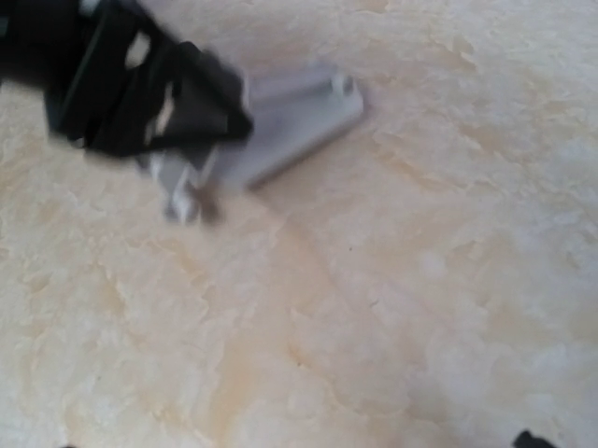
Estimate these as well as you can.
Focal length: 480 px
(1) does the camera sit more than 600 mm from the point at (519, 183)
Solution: Nope.
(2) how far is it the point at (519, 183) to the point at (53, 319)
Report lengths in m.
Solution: 0.302 m.
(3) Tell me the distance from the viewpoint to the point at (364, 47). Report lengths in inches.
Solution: 15.0 in.
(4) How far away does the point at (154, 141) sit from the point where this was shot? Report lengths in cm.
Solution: 22.3 cm.
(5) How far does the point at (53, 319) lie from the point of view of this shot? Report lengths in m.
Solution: 0.288 m.
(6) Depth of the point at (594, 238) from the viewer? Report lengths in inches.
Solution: 9.0 in.
